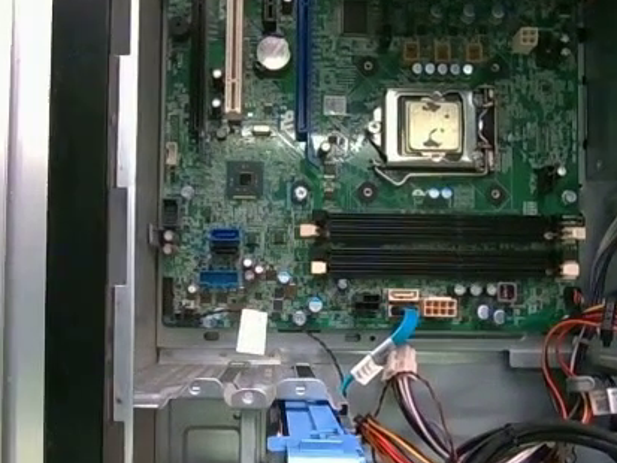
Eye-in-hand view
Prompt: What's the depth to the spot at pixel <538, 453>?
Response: 0.33 meters.

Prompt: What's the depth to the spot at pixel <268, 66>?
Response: 0.35 meters.

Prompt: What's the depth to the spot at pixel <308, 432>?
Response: 0.16 meters.

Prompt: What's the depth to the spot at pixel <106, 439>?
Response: 0.18 meters.

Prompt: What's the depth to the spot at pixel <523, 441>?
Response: 0.30 meters.

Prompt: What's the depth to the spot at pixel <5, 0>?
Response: 0.37 meters.

